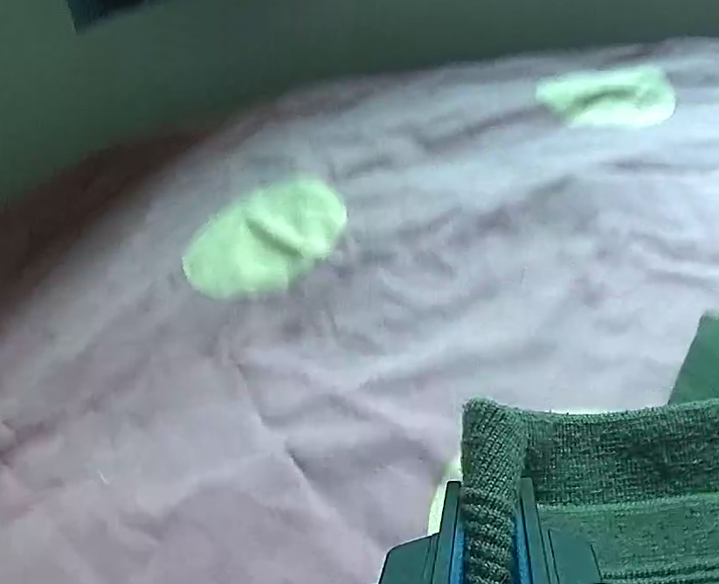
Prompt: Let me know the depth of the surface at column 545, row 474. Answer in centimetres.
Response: 12.5cm

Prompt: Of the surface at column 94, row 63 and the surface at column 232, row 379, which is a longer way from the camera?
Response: the surface at column 94, row 63

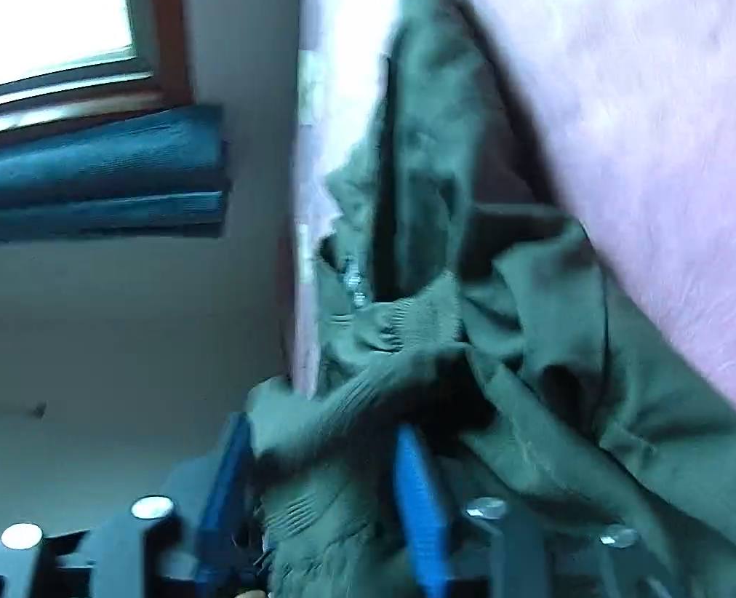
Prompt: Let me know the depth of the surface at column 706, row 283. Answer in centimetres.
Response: 8.2cm

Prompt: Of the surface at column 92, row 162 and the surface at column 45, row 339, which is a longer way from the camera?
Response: the surface at column 45, row 339

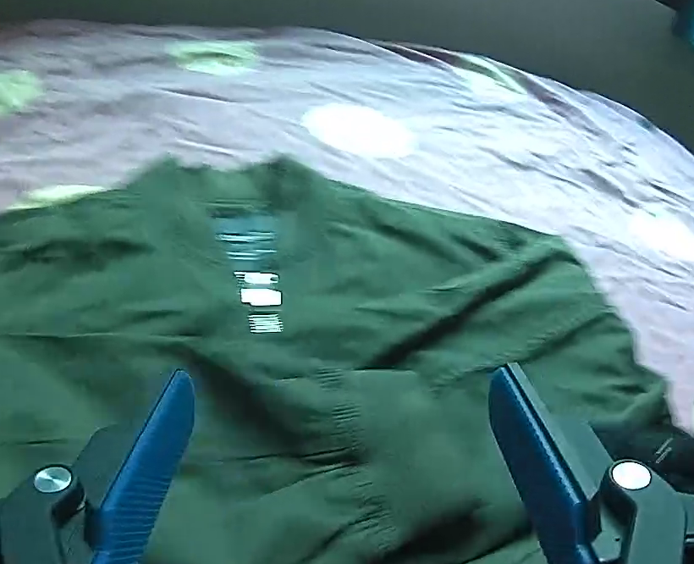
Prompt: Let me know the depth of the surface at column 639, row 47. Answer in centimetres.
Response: 97.8cm

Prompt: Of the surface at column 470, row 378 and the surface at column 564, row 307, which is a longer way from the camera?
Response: the surface at column 564, row 307

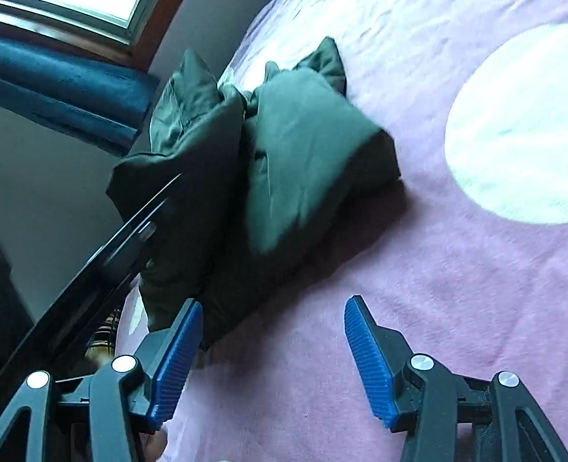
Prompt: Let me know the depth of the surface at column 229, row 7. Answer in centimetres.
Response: 67.8cm

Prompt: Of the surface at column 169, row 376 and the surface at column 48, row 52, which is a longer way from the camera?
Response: the surface at column 48, row 52

